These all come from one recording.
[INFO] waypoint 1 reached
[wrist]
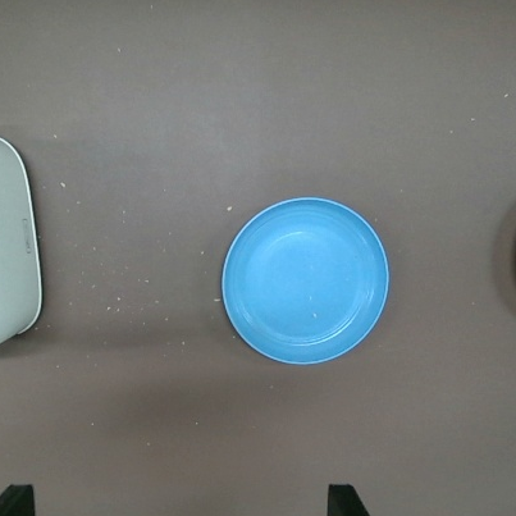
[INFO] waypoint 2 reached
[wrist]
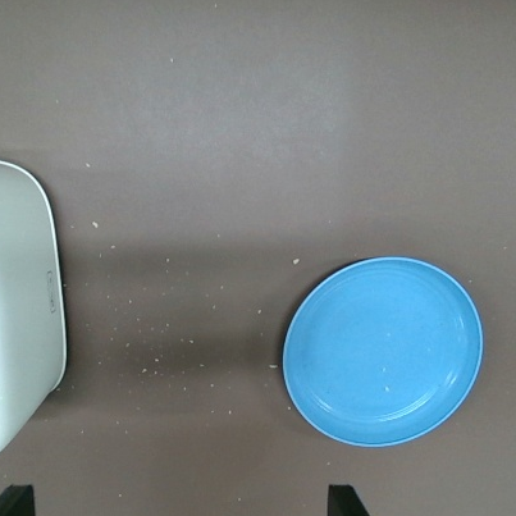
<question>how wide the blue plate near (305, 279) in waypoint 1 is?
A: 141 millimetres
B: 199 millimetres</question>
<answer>B</answer>
